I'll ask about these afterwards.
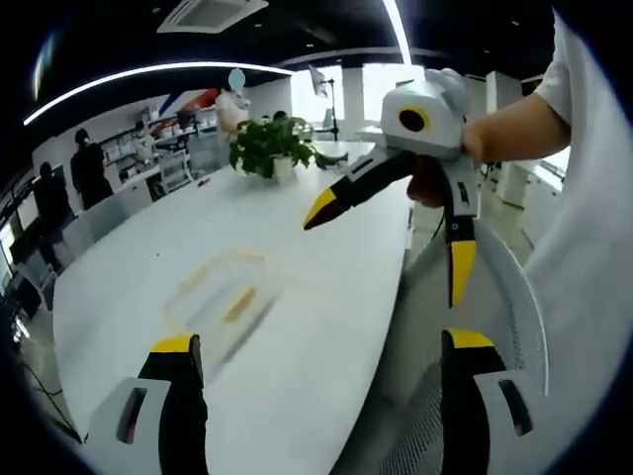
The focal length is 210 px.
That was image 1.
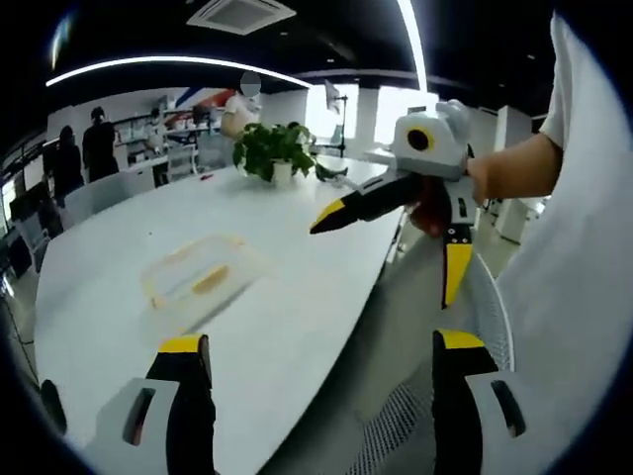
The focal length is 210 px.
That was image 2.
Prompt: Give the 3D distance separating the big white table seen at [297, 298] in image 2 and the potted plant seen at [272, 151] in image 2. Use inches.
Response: 25.5in

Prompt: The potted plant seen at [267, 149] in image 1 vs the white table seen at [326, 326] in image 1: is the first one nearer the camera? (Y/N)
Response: N

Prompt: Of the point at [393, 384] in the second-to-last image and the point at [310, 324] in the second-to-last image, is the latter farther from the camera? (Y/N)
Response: Y

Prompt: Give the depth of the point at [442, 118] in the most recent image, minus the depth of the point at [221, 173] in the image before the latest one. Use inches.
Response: -39.4in

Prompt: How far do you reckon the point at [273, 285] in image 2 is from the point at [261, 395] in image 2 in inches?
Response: 7.9in

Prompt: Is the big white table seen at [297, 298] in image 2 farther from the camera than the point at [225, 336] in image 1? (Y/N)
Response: Y

